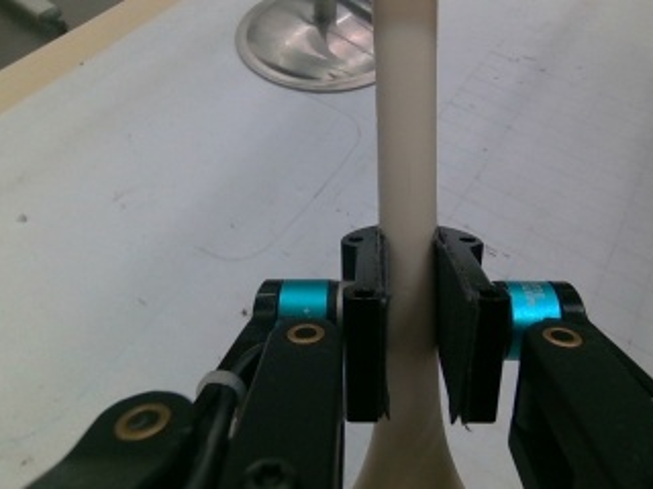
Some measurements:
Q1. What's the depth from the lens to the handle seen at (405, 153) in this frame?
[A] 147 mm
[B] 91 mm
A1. B

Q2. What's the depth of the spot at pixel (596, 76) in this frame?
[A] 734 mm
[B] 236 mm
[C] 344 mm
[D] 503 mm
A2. C

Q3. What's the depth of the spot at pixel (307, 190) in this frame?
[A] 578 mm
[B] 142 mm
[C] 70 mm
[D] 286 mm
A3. D

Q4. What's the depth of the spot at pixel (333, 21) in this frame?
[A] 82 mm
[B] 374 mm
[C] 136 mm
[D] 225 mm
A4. B

